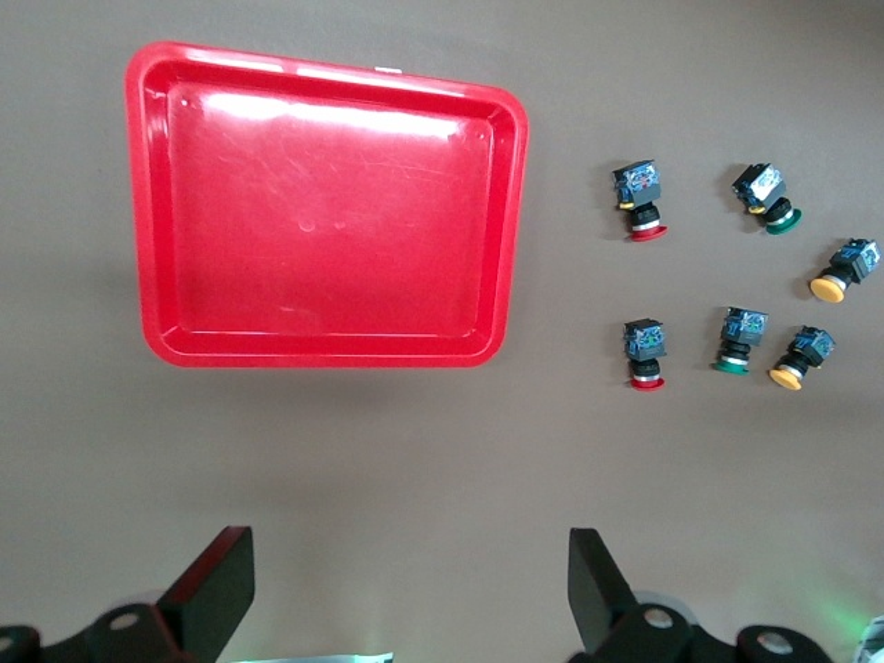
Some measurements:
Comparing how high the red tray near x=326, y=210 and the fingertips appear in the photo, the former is higher.
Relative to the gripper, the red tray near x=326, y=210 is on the left.
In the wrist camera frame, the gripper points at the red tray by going up.
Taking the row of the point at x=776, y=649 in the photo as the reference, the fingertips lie above it.
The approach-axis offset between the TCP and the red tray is 34.3 centimetres.
